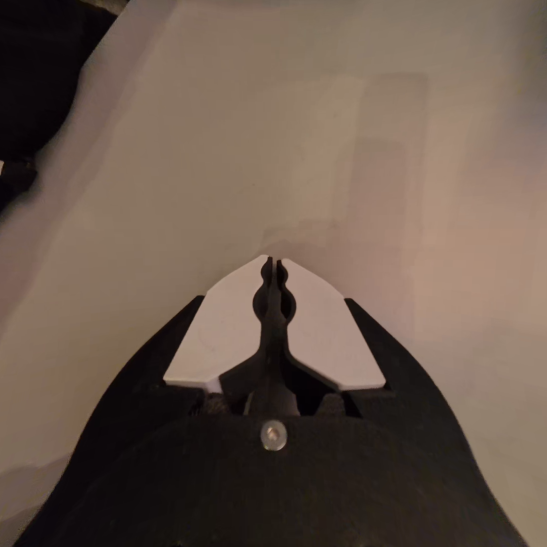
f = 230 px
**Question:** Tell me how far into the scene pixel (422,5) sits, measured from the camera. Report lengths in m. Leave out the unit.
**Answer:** 0.20

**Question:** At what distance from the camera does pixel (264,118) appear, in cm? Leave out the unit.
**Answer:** 18

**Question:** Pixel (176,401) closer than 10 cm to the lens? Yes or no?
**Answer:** Yes.

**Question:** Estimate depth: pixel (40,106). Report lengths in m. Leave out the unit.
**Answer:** 0.16

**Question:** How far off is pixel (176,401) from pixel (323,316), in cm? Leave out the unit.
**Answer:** 5

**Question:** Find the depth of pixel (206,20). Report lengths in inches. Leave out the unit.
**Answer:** 8

